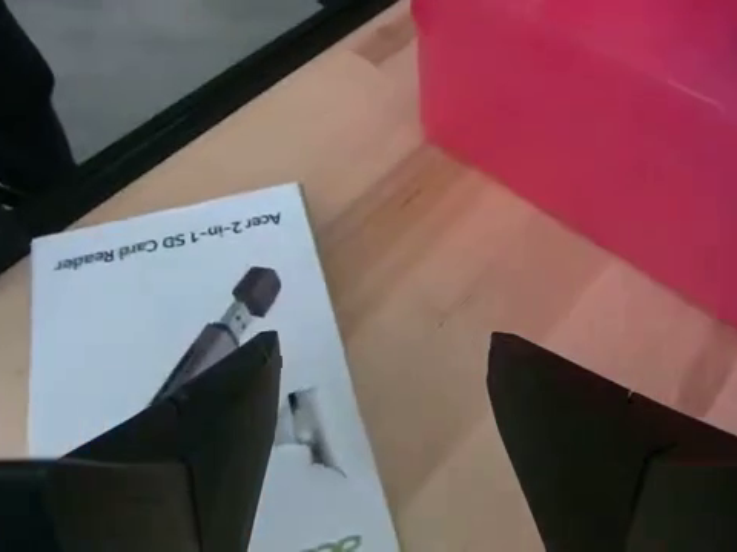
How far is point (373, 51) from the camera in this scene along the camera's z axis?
0.212 metres

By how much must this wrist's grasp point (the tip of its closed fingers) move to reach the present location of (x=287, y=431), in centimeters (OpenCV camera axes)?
(-2.6, 2.1, 1.5)

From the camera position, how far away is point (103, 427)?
4.80 inches

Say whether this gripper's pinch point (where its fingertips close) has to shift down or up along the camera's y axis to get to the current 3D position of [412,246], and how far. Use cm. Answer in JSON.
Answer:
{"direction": "up", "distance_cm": 2.8}

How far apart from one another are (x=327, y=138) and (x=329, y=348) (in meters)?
0.089

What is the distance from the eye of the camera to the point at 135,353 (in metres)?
0.131

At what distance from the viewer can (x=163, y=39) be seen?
20.9cm

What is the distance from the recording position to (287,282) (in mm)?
143

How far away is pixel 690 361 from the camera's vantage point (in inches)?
6.11

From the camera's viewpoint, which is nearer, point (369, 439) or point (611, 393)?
point (611, 393)

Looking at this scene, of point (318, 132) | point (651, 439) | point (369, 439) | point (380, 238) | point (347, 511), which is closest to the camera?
point (651, 439)

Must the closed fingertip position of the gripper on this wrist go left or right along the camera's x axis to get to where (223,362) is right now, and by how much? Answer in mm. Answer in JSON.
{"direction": "left", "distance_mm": 31}

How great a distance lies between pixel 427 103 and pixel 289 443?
12.4 cm

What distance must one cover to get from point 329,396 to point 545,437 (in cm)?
6.1

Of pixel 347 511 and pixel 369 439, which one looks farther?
pixel 369 439

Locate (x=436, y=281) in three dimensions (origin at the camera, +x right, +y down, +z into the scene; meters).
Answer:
(0.022, 0.002, 0.163)

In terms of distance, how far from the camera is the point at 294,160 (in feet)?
0.601

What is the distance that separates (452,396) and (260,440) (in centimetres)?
7.2

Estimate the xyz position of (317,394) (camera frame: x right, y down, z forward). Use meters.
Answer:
(-0.013, 0.031, 0.129)

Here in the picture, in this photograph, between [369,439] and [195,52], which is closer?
[369,439]

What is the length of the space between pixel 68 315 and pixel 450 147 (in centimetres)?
13.8

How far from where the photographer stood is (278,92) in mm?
199

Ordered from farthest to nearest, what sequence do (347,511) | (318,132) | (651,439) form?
(318,132), (347,511), (651,439)

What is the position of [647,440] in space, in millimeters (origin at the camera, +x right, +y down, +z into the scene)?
(35, 21, 64)

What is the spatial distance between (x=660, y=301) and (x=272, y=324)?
123mm

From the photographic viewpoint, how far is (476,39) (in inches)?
5.74

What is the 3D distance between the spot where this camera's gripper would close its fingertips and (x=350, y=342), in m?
0.044
